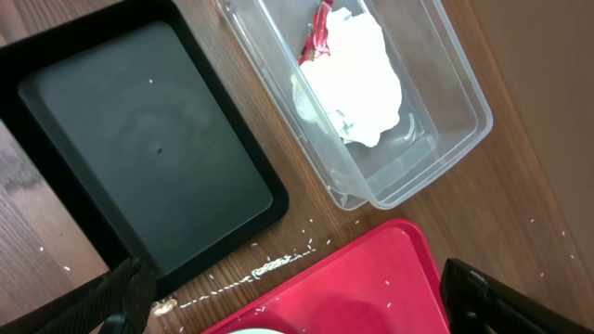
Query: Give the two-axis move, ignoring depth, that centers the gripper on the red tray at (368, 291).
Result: 9.6 centimeters to the right and 25.7 centimeters down
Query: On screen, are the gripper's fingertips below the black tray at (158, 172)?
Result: yep
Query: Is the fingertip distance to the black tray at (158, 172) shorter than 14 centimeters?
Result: nope
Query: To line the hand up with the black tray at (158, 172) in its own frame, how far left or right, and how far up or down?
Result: 15.3 centimeters to the left and 7.8 centimeters down
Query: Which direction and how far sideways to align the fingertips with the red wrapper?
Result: 2.4 centimeters to the right
